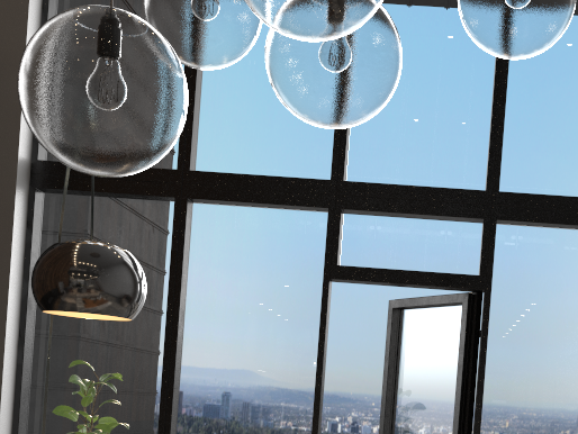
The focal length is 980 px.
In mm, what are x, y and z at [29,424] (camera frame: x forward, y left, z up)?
(5678, 1475, -1178)

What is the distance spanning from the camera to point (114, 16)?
1485 millimetres

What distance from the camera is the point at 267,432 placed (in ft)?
18.0

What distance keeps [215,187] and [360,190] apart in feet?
2.64

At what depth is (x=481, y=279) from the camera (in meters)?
5.35

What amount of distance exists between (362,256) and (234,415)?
115 cm

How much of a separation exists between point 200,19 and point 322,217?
3635 millimetres

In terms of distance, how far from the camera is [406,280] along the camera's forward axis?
5413 millimetres

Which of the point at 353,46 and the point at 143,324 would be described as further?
the point at 143,324

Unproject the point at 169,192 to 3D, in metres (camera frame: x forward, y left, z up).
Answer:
(5.70, 0.65, 0.12)

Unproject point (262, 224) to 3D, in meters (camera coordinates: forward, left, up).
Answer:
(5.70, 0.14, -0.05)

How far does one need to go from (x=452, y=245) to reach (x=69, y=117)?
168 inches

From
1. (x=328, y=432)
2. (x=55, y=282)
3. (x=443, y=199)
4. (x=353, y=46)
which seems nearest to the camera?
(x=353, y=46)

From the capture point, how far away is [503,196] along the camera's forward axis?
543 centimetres

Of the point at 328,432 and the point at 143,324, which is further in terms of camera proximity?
the point at 328,432

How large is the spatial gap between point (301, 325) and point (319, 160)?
3.06ft

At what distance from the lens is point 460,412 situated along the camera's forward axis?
530cm

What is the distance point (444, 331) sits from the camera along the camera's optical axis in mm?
5643

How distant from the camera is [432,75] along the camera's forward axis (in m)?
5.72

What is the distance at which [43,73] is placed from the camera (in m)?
1.45

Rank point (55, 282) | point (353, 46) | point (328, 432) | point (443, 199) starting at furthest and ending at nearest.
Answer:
point (328, 432)
point (443, 199)
point (55, 282)
point (353, 46)

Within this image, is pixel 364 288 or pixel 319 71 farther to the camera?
pixel 364 288

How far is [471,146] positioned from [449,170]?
181mm
